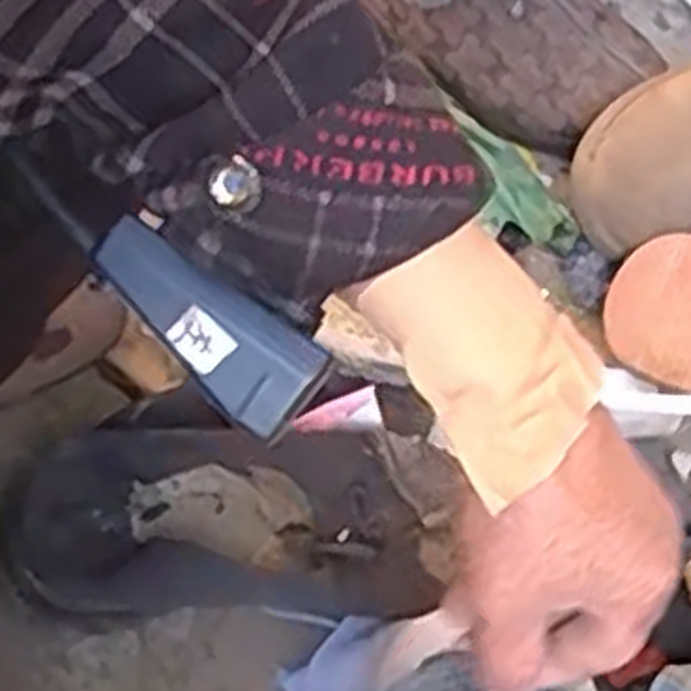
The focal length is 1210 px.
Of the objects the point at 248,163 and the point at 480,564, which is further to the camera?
the point at 480,564

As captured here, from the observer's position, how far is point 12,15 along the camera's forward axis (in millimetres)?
294

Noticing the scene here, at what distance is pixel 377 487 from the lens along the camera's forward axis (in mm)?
589

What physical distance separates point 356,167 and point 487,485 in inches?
3.68

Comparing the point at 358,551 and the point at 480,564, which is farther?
the point at 358,551

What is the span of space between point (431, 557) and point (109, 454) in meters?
0.157

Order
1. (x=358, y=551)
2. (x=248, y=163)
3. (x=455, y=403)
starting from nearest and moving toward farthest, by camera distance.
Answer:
(x=248, y=163) < (x=455, y=403) < (x=358, y=551)

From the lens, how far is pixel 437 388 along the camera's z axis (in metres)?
0.323

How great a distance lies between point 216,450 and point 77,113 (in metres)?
0.269

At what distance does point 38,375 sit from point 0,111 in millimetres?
317

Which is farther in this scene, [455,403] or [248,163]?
[455,403]

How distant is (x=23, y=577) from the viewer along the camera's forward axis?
1.757 ft

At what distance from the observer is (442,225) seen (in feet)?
0.993

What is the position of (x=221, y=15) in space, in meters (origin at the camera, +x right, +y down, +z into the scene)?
(-0.029, -0.079, 0.289)

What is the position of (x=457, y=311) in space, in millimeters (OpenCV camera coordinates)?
(29, -9, 313)

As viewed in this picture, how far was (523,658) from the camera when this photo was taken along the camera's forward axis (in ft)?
1.199

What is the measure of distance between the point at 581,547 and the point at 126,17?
7.23 inches

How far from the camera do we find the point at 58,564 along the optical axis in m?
0.527

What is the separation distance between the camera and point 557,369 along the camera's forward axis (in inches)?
12.82

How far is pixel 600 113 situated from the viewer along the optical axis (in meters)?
0.679

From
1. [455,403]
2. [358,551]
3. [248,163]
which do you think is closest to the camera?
[248,163]

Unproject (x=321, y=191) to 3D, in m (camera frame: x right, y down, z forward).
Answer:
(-0.006, -0.037, 0.294)
